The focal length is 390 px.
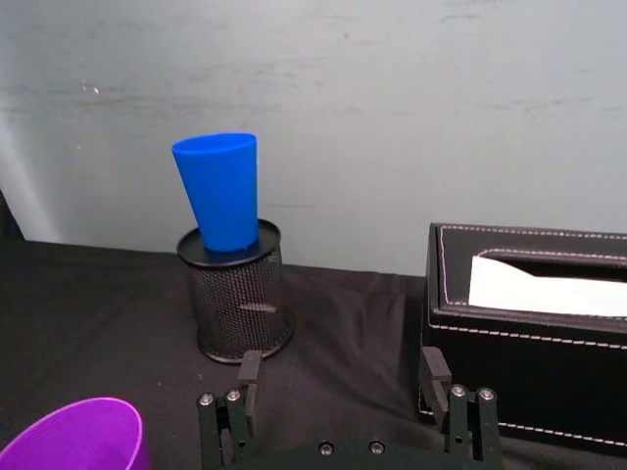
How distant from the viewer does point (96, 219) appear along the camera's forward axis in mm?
910

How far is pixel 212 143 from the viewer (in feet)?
1.013

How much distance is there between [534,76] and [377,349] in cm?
50.2

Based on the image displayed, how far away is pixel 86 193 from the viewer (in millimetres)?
880

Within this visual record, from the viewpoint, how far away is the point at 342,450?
0.104m

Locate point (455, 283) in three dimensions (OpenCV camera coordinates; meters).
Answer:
(0.090, 0.030, 0.244)

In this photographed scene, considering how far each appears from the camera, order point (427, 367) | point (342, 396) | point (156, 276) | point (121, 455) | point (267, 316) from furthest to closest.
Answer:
1. point (156, 276)
2. point (267, 316)
3. point (342, 396)
4. point (121, 455)
5. point (427, 367)

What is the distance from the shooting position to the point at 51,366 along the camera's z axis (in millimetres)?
330

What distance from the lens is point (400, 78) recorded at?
2.035 feet

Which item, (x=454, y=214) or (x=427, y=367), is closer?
(x=427, y=367)

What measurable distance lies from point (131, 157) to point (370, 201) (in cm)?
50.6

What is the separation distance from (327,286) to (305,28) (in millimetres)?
440

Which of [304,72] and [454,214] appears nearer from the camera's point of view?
[304,72]

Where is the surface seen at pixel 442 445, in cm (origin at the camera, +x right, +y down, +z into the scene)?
(8.3, 13.5, 24.6)

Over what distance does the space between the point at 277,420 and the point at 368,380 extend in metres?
0.076

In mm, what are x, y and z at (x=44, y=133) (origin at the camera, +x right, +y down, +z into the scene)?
(-584, -222, 832)

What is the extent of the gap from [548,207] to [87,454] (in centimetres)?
71.3

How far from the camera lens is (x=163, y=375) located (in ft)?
1.033

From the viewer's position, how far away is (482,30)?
0.565m

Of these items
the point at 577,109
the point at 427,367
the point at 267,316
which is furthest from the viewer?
the point at 577,109

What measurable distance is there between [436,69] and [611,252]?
1.431ft

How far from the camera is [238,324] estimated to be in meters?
0.303

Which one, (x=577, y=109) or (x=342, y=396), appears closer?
(x=342, y=396)
